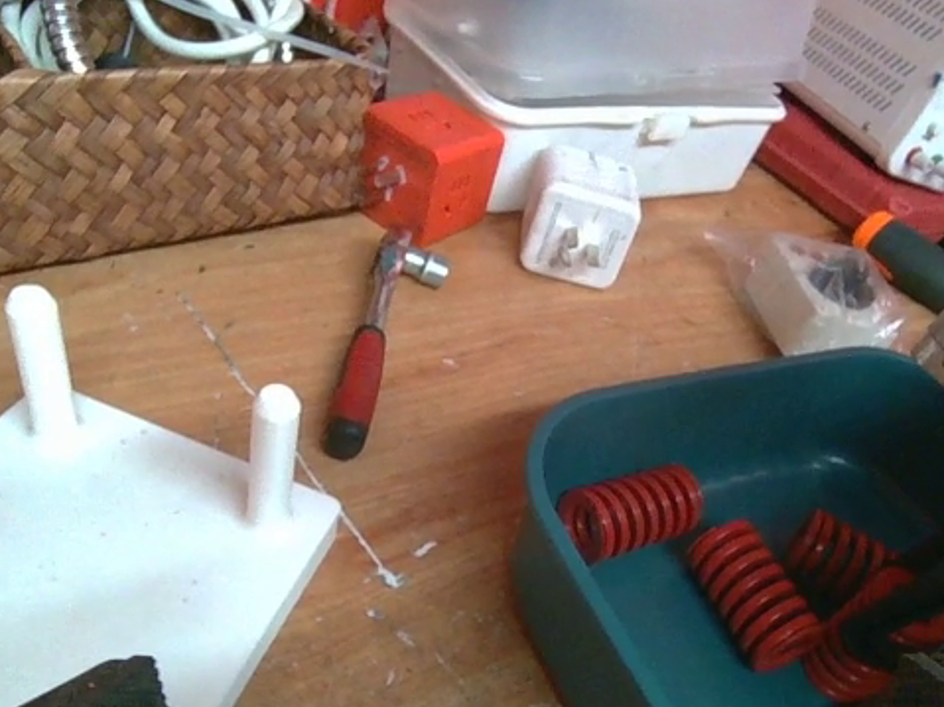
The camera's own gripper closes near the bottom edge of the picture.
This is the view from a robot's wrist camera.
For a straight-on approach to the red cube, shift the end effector 4.9 centimetres to the left and 2.2 centimetres up.
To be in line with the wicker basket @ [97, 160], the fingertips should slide 17.9 centimetres to the left.
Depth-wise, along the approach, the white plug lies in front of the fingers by 35.3 centimetres.
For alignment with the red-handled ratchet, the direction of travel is left.
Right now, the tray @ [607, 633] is 11.7 centimetres from the gripper tips.
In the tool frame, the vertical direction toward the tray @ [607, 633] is down.
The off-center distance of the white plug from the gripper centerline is 2.6 centimetres to the right.
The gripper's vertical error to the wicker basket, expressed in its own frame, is 3.4 centimetres up.
